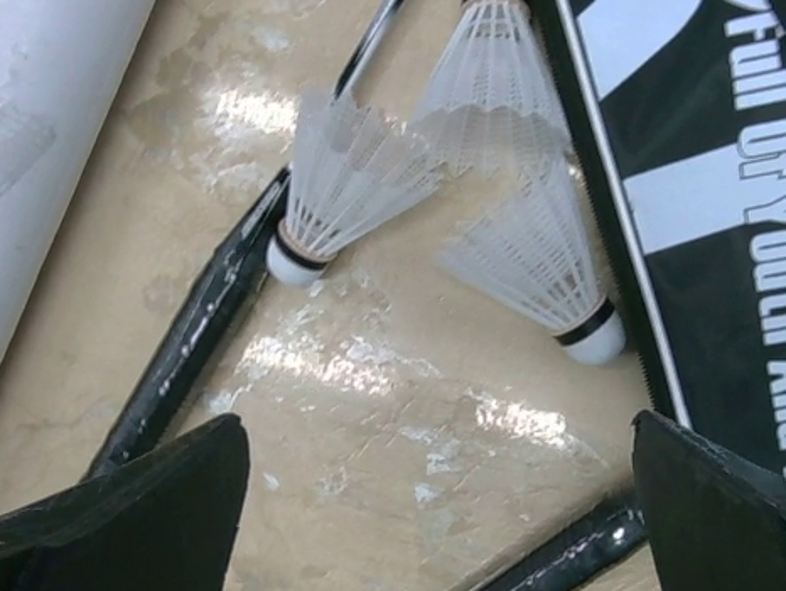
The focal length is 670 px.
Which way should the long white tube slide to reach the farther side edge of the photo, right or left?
Right.

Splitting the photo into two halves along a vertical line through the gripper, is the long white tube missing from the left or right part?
Right.

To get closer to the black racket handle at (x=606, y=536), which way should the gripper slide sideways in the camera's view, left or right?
Right.

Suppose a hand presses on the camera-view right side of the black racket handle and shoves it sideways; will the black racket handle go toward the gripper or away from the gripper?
Toward the gripper.

